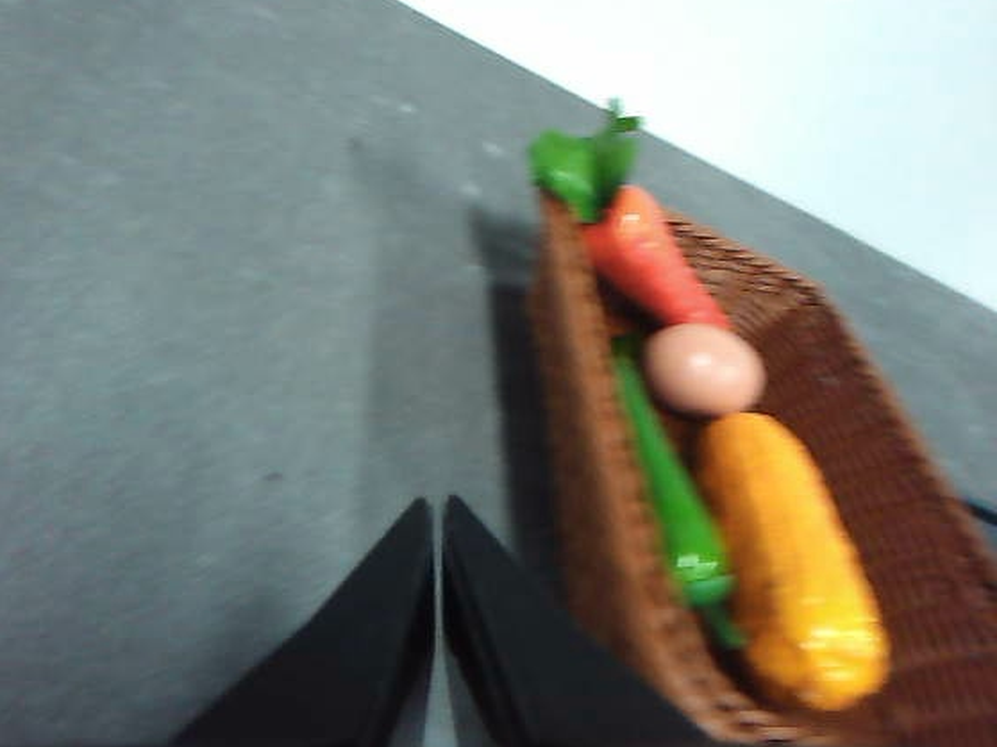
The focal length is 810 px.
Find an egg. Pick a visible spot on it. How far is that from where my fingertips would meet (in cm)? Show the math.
Where the fingertips would meet: pixel (445, 519), depth ~ 12.3 cm
Egg: pixel (704, 369), depth ~ 37.3 cm
Forward = object depth - fingertip depth = 37.3 - 12.3 = 25.0 cm
Right of the fingertips ~ 12.1 cm
Down from the fingertips ~ -0.9 cm
Distance = sqrt(forward**2 + right**2 + down**2) = sqrt(25.0**2 + 12.1**2 + (-0.9)**2) = 27.8 cm
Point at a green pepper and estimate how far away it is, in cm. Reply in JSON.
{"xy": [667, 476], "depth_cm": 30.2}
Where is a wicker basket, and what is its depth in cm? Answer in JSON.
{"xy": [899, 429], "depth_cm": 38.3}
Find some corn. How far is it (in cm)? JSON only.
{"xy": [792, 560], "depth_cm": 28.1}
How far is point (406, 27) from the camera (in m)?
0.67
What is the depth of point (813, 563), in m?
0.28
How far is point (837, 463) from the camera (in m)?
0.39
